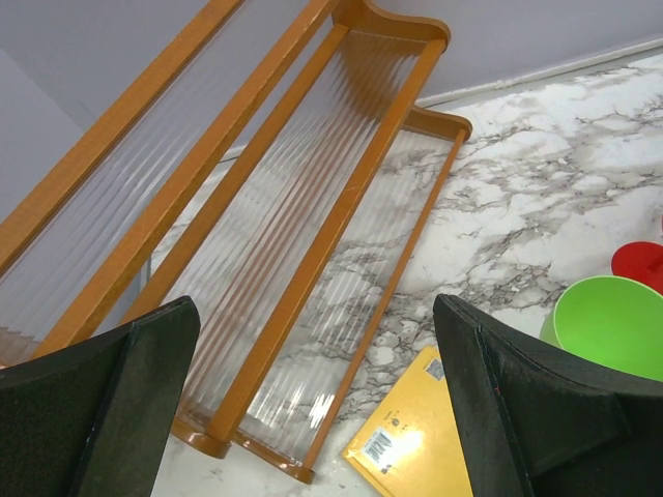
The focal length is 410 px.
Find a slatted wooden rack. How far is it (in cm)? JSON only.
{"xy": [256, 249], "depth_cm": 56.0}
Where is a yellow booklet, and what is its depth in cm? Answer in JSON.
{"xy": [406, 449], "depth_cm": 40.1}
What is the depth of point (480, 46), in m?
0.587
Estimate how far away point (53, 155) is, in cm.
51.0
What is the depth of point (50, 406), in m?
0.071
